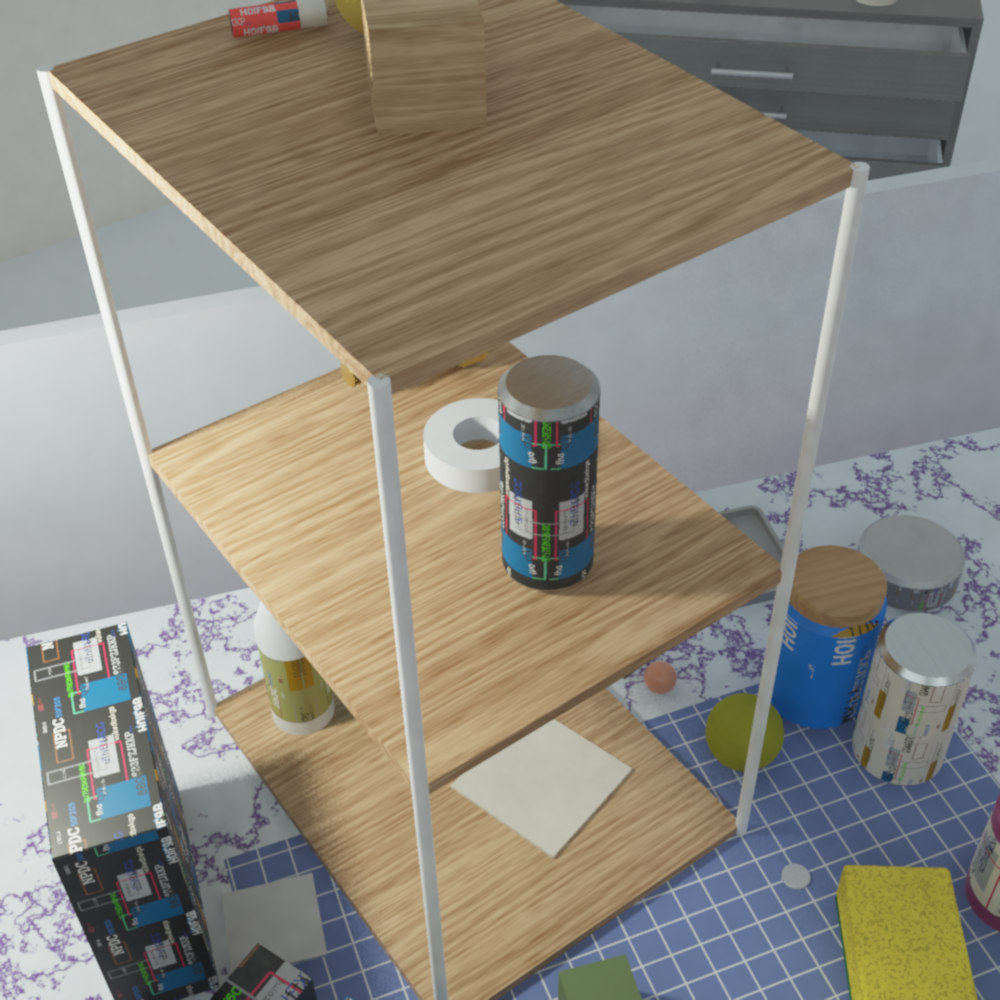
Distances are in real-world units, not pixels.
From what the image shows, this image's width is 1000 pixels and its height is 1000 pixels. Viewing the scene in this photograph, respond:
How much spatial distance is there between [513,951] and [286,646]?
0.26m

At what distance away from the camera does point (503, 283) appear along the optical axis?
553mm

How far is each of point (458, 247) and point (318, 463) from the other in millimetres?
320

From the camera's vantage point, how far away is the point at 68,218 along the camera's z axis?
2.93 m

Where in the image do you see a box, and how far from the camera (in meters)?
(118, 817), 0.775 meters

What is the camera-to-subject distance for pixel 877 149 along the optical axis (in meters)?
2.70

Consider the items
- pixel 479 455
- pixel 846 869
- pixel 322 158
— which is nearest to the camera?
pixel 322 158

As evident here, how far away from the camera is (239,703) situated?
1057 millimetres

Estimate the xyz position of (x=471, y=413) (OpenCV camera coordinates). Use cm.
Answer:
(-1.8, -5.5, 87.0)

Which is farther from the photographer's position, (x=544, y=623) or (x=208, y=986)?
(x=208, y=986)

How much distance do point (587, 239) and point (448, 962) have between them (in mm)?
528

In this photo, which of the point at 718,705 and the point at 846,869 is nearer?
the point at 846,869

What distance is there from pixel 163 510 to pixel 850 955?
53.1 cm

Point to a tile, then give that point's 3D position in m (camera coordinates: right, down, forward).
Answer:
(275, 920), at (-0.152, 0.284, 0.930)

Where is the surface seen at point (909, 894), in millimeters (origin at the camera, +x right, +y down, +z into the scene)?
(266, 256, 894)

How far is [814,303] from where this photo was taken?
130.6 cm

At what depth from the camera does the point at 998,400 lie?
1.47 meters

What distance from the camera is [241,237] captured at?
0.58 meters

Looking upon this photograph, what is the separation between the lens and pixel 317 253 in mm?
572
